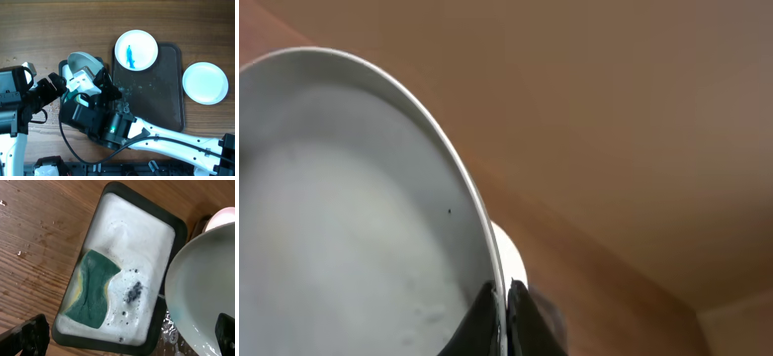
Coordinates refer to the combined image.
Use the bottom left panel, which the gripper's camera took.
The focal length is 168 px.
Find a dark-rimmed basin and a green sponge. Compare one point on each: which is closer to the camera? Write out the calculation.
Dark-rimmed basin: at (117, 193), depth ≈ 30.8 cm
Green sponge: at (91, 296), depth ≈ 26.6 cm
Depths: 26.6 < 30.8
Closer to the camera: green sponge
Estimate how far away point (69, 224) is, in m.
0.28
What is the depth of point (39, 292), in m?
0.26
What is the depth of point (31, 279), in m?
0.26
